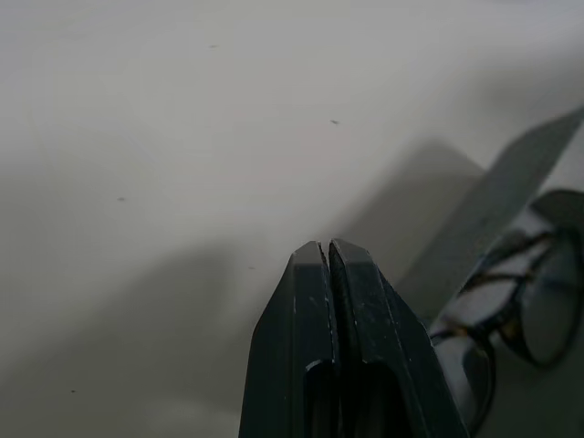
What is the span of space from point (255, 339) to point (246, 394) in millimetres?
11

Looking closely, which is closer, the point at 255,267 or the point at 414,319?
the point at 414,319

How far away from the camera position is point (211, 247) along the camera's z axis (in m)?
0.141

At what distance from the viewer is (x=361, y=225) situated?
0.515ft

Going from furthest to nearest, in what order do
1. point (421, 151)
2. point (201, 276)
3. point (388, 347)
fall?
point (421, 151) > point (201, 276) > point (388, 347)

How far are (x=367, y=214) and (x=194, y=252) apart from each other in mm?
75

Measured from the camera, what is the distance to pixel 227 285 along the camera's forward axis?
0.444ft

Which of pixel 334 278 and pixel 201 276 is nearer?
pixel 334 278

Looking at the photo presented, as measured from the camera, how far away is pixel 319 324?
6.4 cm

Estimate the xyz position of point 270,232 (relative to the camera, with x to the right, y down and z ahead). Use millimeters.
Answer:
(-8, 5, 148)

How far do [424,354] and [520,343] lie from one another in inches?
4.45

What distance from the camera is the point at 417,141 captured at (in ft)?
0.592

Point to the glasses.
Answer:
(538, 306)

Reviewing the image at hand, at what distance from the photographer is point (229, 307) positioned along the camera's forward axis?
0.131 meters

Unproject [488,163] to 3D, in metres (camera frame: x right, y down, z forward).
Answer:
(0.099, -0.028, 0.178)

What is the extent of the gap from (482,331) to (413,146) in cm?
9.1

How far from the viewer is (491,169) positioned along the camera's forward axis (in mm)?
176

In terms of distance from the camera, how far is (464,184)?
172 mm
